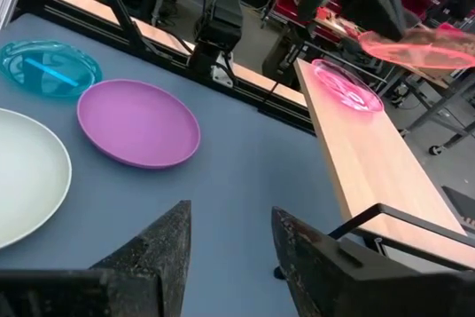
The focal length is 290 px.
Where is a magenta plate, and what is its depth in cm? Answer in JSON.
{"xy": [344, 84], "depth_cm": 53.6}
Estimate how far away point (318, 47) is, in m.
2.630
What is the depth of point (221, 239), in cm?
38.7
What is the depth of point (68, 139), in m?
0.394
